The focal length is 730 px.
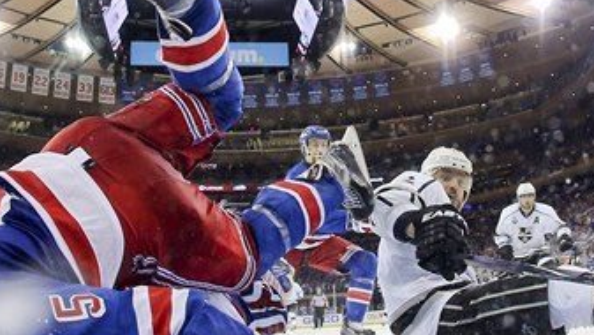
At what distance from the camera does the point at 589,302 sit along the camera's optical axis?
2.61 metres

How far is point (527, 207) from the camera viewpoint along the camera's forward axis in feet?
22.7

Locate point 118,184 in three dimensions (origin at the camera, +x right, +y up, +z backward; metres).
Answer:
(-0.42, -0.04, -1.75)

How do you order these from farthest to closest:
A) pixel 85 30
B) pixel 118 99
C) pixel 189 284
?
1. pixel 118 99
2. pixel 85 30
3. pixel 189 284

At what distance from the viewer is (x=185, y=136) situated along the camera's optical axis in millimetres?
2083

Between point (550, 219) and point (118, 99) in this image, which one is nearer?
point (550, 219)

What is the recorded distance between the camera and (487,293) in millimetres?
2843

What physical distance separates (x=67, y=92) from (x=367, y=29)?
7.92 m

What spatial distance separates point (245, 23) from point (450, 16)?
252 inches

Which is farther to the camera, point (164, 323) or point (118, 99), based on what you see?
point (118, 99)

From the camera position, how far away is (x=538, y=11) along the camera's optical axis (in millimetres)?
14920

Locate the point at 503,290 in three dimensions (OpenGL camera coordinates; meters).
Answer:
(0.80, -0.48, -2.82)

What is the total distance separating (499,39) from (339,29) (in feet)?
31.1

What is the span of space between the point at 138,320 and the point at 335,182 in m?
1.06

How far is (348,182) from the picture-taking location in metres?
2.29

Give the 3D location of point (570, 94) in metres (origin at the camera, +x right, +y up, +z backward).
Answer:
(6.97, 1.86, -18.47)

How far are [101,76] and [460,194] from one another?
54.1 feet

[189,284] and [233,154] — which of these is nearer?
[189,284]

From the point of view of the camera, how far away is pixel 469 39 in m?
17.0

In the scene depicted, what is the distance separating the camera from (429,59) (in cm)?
1888

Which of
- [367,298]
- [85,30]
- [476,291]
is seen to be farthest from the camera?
[85,30]

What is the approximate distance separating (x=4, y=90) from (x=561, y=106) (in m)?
14.3

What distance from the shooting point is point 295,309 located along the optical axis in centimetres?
1406
